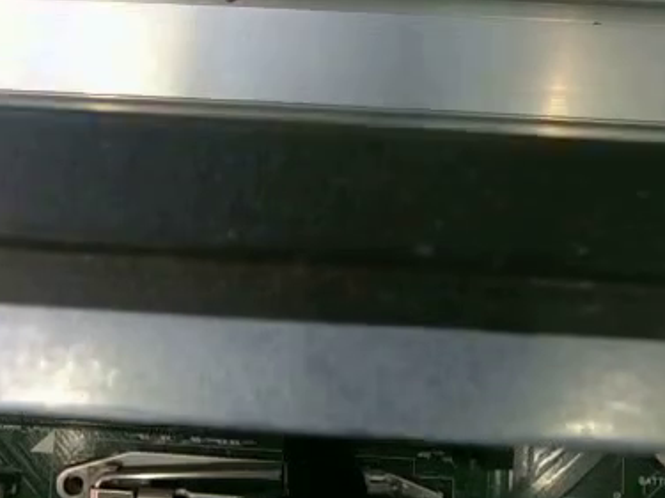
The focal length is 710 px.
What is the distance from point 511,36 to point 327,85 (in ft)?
0.198

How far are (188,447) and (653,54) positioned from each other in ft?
0.604

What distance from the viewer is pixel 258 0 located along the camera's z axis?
219 mm

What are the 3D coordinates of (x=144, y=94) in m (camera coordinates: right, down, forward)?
(-0.059, -0.049, 0.216)

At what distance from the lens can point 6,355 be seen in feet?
0.399

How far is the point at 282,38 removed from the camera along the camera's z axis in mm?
219

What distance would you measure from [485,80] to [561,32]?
0.029 metres

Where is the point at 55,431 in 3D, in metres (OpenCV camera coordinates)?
(-0.074, 0.049, 0.187)

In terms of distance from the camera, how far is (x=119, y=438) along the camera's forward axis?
0.188 meters

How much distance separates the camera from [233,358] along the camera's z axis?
124 mm

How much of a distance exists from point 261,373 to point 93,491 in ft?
0.291

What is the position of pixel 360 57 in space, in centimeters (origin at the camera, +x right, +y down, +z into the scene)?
(0.9, -6.1, 22.1)

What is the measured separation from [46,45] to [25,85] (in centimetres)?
1.5

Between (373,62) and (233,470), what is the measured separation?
128mm

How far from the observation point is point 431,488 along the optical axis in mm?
193

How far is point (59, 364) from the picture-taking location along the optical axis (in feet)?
0.401

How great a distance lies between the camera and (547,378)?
0.126 meters

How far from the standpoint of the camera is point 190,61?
217mm
